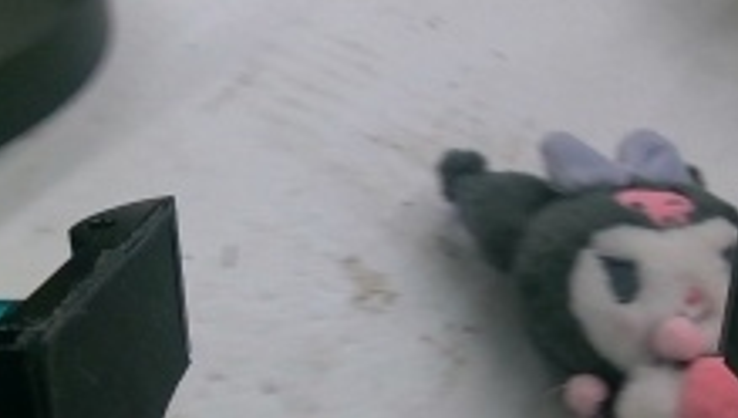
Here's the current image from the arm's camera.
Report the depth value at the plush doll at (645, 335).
16.4 centimeters
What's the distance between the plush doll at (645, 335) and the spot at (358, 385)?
7.5 centimeters
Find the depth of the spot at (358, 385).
19.6 centimeters
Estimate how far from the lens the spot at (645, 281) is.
16.9 centimeters
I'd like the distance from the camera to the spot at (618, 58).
32.4 centimeters
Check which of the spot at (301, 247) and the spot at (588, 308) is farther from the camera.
The spot at (301, 247)
